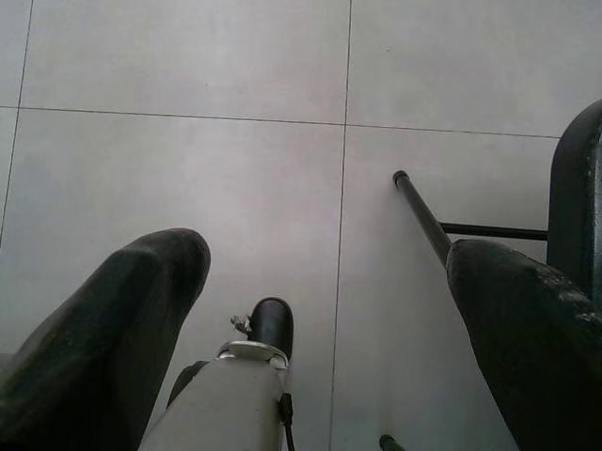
sensor-to-pixel 18,150 distance: 0.647m
distance between pixel 518,133 and pixel 357,287: 0.386m
depth difference (pixel 304,219 farther than pixel 196,383): 0.396m
pixel 518,133 distance from viewpoint: 0.657m
pixel 357,287 observed depth: 0.629m
pixel 256,37 distance from viewpoint: 0.648m
depth reading for pixel 136,43: 0.644m
pixel 136,43 ↔ pixel 196,383 distance: 0.608m
